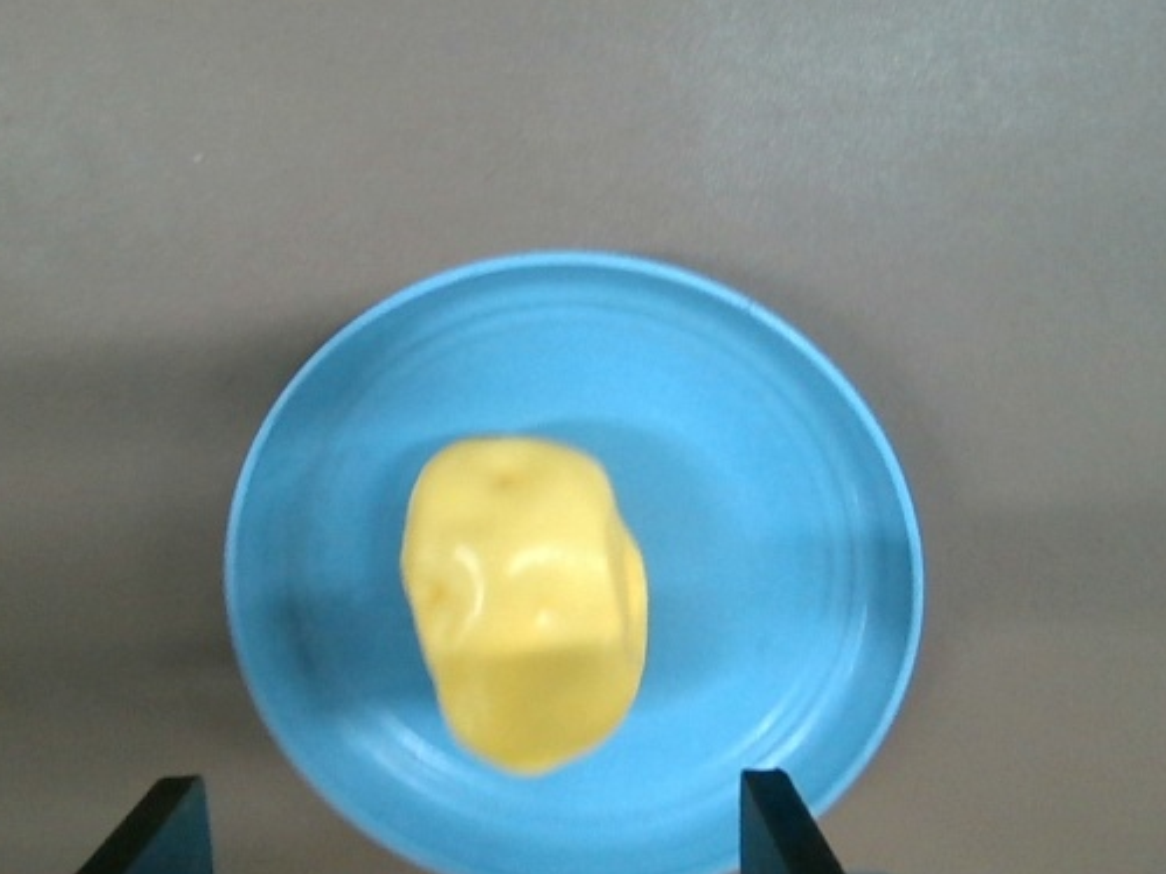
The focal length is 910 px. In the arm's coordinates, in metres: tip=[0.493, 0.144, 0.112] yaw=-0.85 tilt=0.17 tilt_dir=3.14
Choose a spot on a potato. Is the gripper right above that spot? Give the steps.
Potato: pixel (524, 599)
Where the gripper would land: (524, 627)
Error right in the picture ≈ 0.000 m
Error up in the picture ≈ 0.006 m
Picture right, in the arm's axes = (cos(yaw), sin(yaw)) = (cos(-0.85), sin(-0.85)) = (0.660, -0.751)
Picture up, in the arm's axes = (-sin(yaw), cos(yaw)) = (0.751, 0.660)
Move = error right × picture right + error up × picture up = 0.000 × (0.660, -0.751) + 0.006 × (0.751, 0.660) = (0.005, 0.004) m
New position = tip + move = (0.493, 0.144) + (0.005, 0.004) = (0.498, 0.148) m
Distance to move = √(0.005² + 0.004²) = 0.006 m
Lined up (within 0.02 m)? 0.006 < 0.02, so yes
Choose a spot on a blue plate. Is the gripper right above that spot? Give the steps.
Blue plate: pixel (788, 512)
Where the gripper would land: (524, 627)
Error right in the picture ≈ 0.073 m
Error up in the picture ≈ 0.020 m
Picture right, in the arm's axes = (cos(yaw), sin(yaw)) = (cos(-0.85), sin(-0.85)) = (0.660, -0.751)
Picture up, in the arm's axes = (-sin(yaw), cos(yaw)) = (0.751, 0.660)
Move = error right × picture right + error up × picture up = 0.073 × (0.660, -0.751) + 0.020 × (0.751, 0.660) = (0.063, -0.042) m
New position = tip + move = (0.493, 0.144) + (0.063, -0.042) = (0.556, 0.102) m
Distance to move = √(0.063² + (-0.042)²) = 0.076 m
Lined up (within 0.02 m)? 0.076 ≥ 0.02, so no
